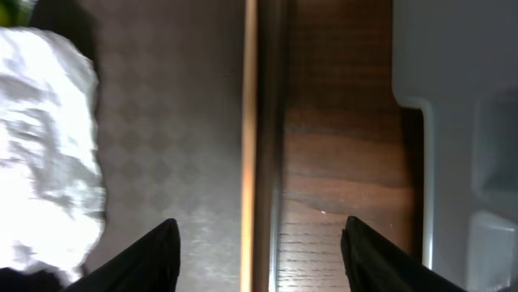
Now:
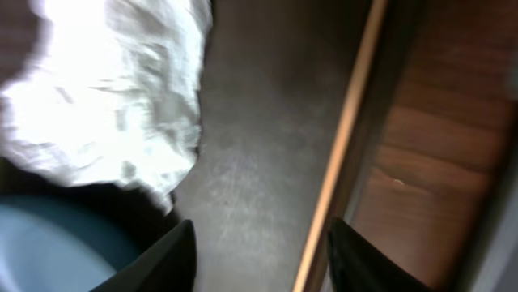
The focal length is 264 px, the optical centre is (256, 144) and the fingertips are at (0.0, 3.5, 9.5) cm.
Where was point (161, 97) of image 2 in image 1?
[45, 163]
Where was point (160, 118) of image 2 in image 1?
[46, 186]
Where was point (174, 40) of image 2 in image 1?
[54, 103]
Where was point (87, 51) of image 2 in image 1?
out of view
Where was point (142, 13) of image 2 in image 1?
[3, 80]
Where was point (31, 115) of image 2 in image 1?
out of view
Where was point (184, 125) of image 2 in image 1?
[80, 189]
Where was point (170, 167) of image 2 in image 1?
[72, 239]
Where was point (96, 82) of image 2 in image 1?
out of view
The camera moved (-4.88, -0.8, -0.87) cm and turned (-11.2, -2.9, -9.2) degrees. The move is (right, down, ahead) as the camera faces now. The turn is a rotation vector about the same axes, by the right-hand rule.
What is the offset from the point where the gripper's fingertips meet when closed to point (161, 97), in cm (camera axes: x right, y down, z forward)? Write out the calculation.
In image 1: (45, 163)
Lens distortion: small
Without the rotation = (45, 163) rotated by (11.2, 2.9, 9.2) degrees = (66, 79)
Parallax in x = 66 - 161 = -95 px
Pixels from centre = 66 - 256 = -190 px
Depth = (focal length * move right - pixels from centre * move ahead) / parallax = (264 * (-4.88) - (-190) * (-0.87)) / (-95) = (-1288.32 - 165.3) / (-95) = -1453.62 / (-95) = 15.3 cm
Right of the camera = (x - centre x) * depth / focal length = (161 - 256) * 15.3 / 264 = -5.5 cm
Down from the camera = (y - centre y) * depth / focal length = (97 - 144) * 15.3 / 264 = -2.7 cm
Offset = (right, down, depth) - fingertips = (-5.5, -2.7, 15.3) - (0.0, 3.5, 9.5) = (-5.5, -6.2, 5.8) cm
Would the fingertips close on that exact spot? no
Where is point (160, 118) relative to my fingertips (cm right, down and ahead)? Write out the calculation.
In image 1: (46, 186)
Lens distortion: small
Without the rotation = (46, 186) rotated by (11.2, 2.9, 9.2) degrees = (67, 102)
Parallax in x = 67 - 160 = -93 px
Pixels from centre = 67 - 256 = -189 px
Depth = (focal length * move right - pixels from centre * move ahead) / parallax = (264 * (-4.88) - (-189) * (-0.87)) / (-93) = (-1288.32 - 164.43) / (-93) = -1452.75 / (-93) = 15.6 cm
Right of the camera = (x - centre x) * depth / focal length = (160 - 256) * 15.6 / 264 = -5.7 cm
Down from the camera = (y - centre y) * depth / focal length = (118 - 144) * 15.6 / 264 = -1.5 cm
Offset = (right, down, depth) - fingertips = (-5.7, -1.5, 15.6) - (0.0, 3.5, 9.5) = (-5.7, -5.0, 6.1) cm
Would the fingertips close on that exact spot? no
